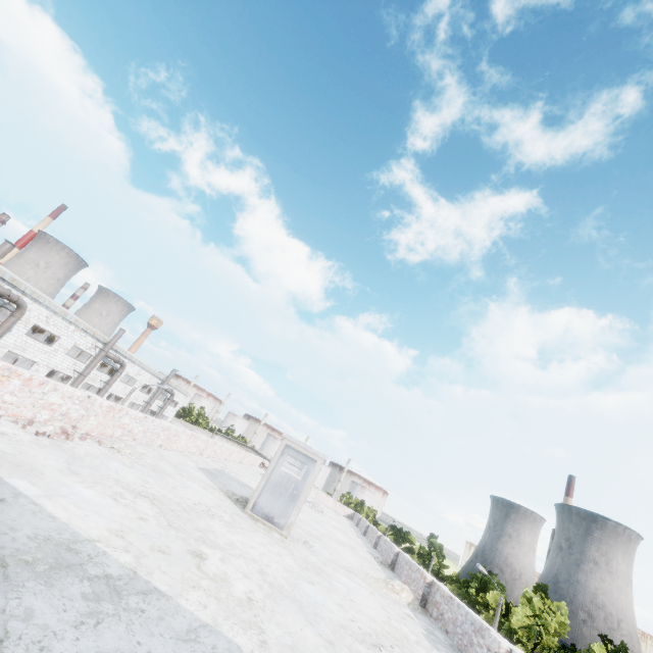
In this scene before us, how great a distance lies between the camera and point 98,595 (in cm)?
282

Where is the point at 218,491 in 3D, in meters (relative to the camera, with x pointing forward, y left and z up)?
(9.88, 3.26, -4.98)

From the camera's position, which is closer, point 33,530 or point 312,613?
point 33,530

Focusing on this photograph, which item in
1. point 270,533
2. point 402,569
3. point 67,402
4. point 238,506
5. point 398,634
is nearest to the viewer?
point 398,634

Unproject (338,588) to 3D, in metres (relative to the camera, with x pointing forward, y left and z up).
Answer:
(6.98, -0.25, -5.60)

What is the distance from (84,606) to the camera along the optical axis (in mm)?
2613

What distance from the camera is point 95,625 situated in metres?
2.49

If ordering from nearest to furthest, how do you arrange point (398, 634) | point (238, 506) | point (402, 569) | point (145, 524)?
point (145, 524) → point (398, 634) → point (238, 506) → point (402, 569)

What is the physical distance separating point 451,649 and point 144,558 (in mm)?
7459

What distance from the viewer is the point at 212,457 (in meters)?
17.5

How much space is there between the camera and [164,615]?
9.98 feet

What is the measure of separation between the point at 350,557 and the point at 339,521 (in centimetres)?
1190

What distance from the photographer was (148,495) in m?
6.02

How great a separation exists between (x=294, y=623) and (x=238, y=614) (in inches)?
39.5

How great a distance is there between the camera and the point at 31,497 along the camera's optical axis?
3.74 m

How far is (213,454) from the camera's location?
57.3 feet

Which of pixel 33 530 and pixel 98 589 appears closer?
pixel 98 589

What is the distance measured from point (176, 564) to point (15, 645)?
2.31 meters

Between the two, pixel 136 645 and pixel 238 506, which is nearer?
pixel 136 645

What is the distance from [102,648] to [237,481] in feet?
41.8

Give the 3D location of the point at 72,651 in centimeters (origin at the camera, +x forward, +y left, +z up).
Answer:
(219, 170, -218)

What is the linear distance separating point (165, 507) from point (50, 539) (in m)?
2.95

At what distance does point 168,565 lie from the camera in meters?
3.97
